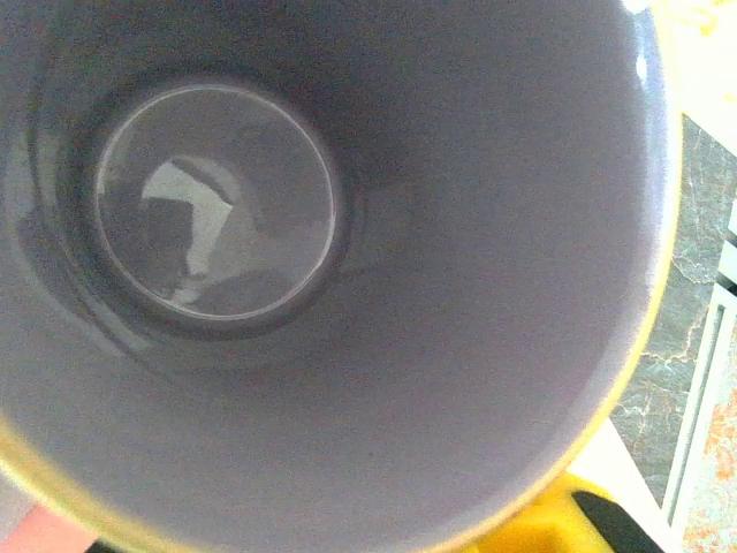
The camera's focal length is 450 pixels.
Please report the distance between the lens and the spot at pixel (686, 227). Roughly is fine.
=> Approx. 24 cm.
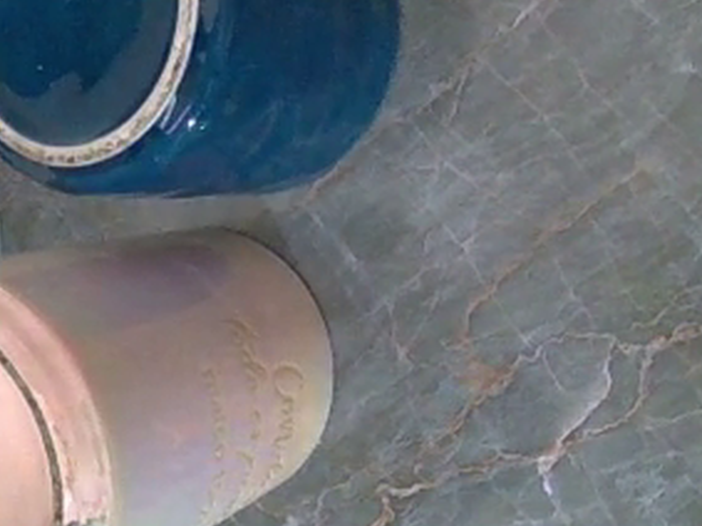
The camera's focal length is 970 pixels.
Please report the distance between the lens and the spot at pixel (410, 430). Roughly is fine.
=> Approx. 28 cm.
